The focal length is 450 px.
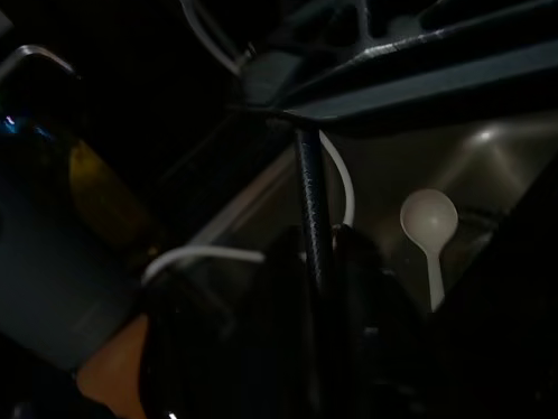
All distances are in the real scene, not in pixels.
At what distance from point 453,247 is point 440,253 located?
0.019 meters

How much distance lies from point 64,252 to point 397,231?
433 millimetres

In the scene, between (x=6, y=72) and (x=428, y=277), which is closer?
(x=6, y=72)

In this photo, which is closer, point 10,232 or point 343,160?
point 10,232

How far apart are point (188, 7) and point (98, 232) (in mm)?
293

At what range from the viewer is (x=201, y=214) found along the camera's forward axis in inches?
23.27

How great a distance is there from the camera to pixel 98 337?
42.1cm

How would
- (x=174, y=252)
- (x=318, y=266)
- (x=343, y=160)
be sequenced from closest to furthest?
(x=318, y=266) < (x=174, y=252) < (x=343, y=160)

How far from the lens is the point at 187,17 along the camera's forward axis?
1.541 ft

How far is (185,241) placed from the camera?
559 millimetres

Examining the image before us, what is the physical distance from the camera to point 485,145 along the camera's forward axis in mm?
663

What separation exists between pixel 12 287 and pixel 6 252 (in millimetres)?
31

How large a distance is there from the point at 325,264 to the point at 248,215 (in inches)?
18.97

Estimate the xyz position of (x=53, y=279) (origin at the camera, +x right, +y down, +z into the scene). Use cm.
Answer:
(-20.3, 6.3, 40.4)

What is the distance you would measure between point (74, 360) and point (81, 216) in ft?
0.643

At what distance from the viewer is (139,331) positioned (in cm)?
38.5

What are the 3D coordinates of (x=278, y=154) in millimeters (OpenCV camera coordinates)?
(-1, -75, 607)

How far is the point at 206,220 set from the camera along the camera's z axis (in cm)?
57.3

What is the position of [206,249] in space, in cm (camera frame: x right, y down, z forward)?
(-8.3, 4.6, 51.5)

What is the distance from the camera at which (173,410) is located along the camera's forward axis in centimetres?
27.8

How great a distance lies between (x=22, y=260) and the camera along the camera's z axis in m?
0.391

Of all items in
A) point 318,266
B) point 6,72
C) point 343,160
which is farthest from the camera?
point 343,160
